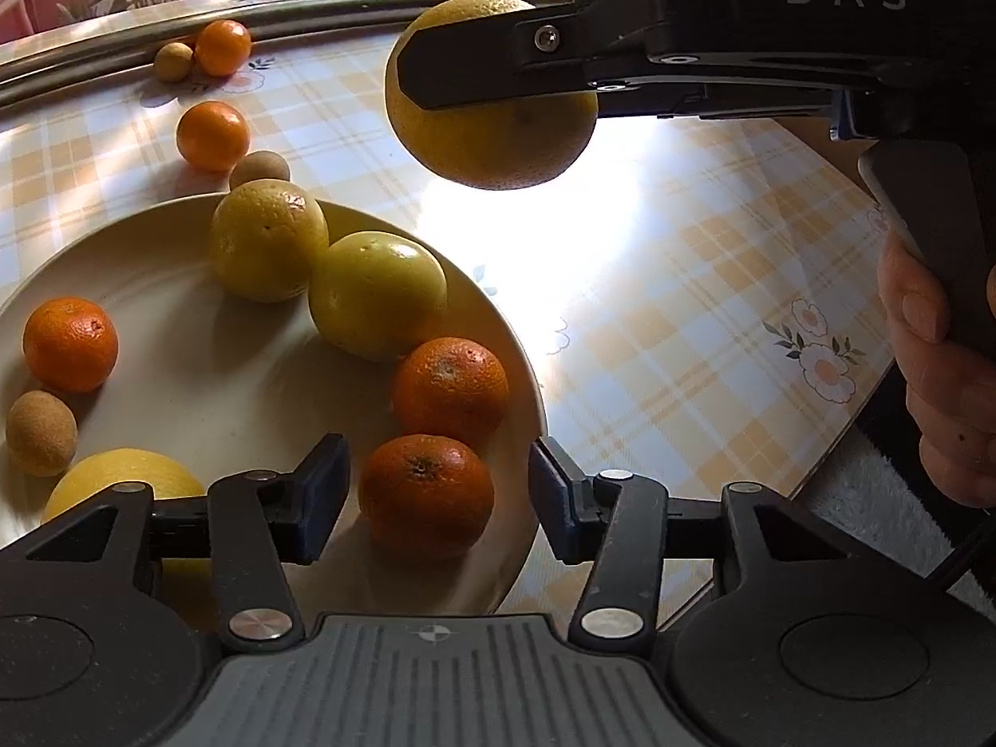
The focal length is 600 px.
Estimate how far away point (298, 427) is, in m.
0.189
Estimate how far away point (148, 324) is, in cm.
20.0
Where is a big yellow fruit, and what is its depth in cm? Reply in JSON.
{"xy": [515, 143], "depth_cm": 13.3}
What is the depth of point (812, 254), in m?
0.315
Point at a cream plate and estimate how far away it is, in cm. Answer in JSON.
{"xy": [223, 385], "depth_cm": 19.4}
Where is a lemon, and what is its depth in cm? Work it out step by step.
Position in the image: (267, 240)
Edges: (237, 294), (294, 185)
Size in pixels = sqrt((294 - 237)^2 + (294 - 185)^2) = 123 px
Physical size: about 4.3 cm
Distance from the camera = focal length * physical size / size in pixels = 600 * 4.3 / 123 = 21.0 cm
